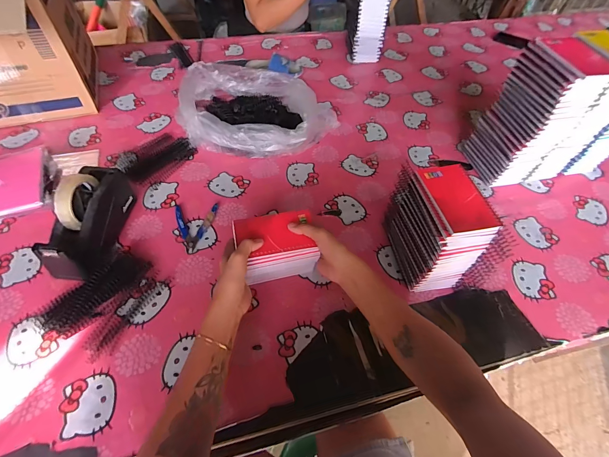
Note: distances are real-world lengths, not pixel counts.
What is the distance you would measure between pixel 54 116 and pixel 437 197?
3.217ft

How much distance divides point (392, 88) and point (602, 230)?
67.2 centimetres

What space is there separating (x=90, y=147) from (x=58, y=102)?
164 millimetres

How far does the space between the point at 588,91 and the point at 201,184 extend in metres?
0.79

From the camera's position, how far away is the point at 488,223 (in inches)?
18.64

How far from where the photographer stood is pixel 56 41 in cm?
73.0

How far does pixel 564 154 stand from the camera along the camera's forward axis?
732mm

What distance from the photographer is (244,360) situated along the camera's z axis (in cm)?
50.9

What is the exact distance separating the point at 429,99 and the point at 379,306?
78.5 cm

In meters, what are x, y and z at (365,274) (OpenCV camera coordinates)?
(0.093, 0.070, 0.483)

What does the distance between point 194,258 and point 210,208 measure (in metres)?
0.13

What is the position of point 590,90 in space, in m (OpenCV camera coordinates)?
(0.523, -0.252, 0.583)

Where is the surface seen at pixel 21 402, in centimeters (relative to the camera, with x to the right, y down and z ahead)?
(-41.5, 25.4, 46.7)

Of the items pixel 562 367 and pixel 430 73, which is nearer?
pixel 430 73

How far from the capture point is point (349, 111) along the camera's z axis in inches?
37.01

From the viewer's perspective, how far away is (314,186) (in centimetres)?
74.8

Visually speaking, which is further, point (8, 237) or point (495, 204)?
point (495, 204)

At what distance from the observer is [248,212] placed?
0.70 m

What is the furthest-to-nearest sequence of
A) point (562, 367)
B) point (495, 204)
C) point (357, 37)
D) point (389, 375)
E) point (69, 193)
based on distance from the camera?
point (562, 367) → point (357, 37) → point (495, 204) → point (69, 193) → point (389, 375)

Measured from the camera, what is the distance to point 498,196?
2.504 feet

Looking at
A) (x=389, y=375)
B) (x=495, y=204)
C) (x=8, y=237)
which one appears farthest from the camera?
(x=495, y=204)

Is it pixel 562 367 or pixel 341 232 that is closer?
pixel 341 232

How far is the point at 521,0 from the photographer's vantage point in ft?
6.29
